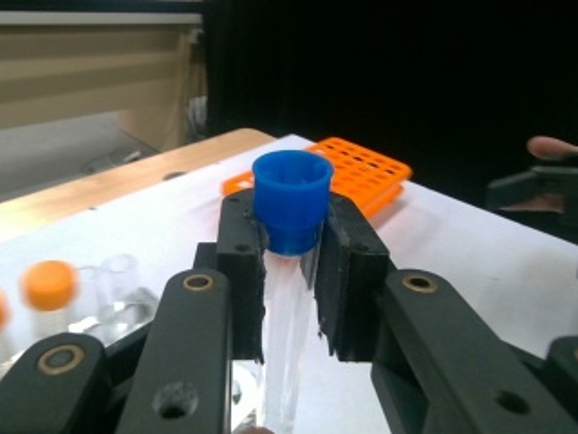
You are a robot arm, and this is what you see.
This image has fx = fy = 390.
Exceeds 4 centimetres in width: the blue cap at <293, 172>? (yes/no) No.
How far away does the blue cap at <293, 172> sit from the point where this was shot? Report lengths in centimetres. About 11 centimetres.
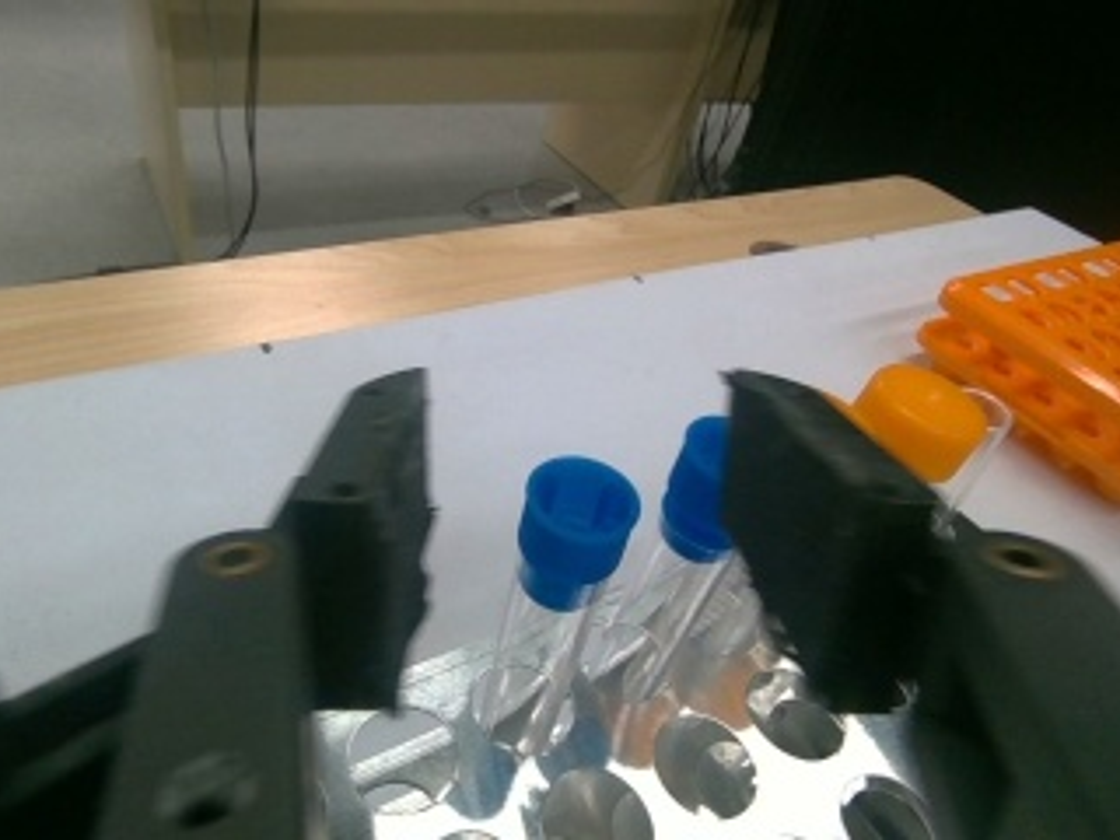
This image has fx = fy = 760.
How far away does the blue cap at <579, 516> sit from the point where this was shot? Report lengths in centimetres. About 11 centimetres.
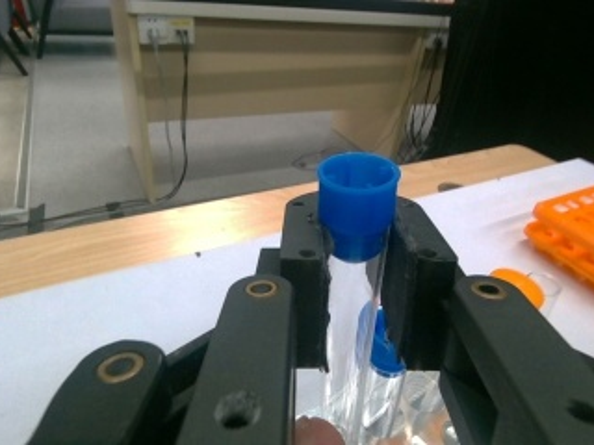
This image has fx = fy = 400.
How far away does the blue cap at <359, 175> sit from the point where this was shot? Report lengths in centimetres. About 11 centimetres.
